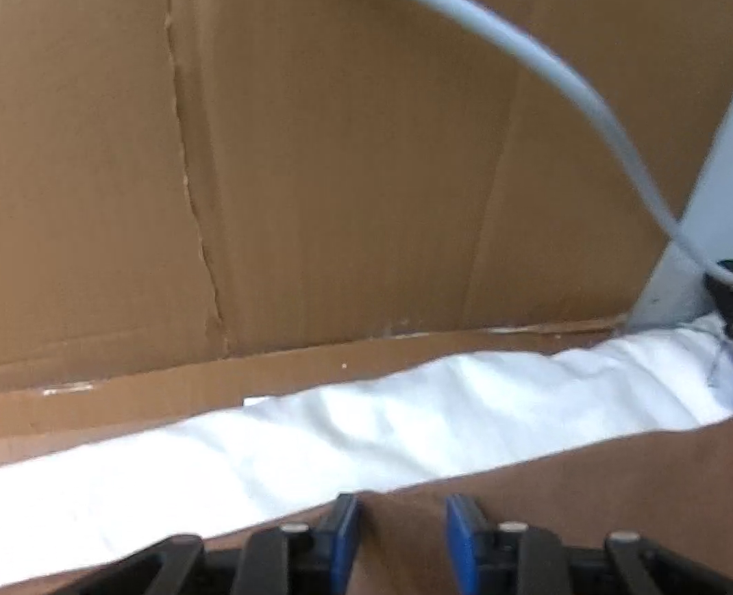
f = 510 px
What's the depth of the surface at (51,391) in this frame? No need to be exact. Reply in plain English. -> It's roughly 22 cm from the lens.
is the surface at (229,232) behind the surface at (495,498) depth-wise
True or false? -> True
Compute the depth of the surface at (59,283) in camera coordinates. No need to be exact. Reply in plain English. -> The surface at (59,283) sits about 20 cm away.
